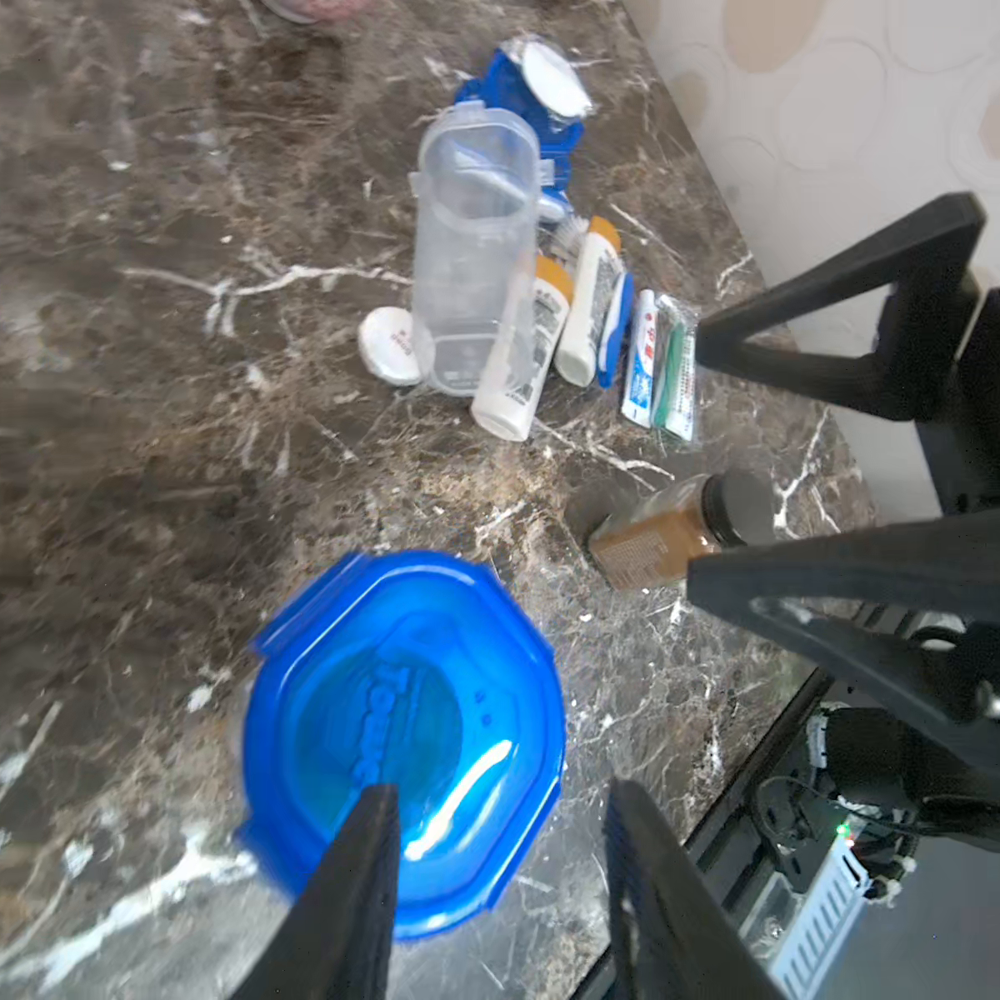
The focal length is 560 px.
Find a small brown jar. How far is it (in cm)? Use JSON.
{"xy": [710, 515], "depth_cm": 29.6}
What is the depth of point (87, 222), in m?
0.27
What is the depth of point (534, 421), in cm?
38.0
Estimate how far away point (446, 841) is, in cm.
13.7
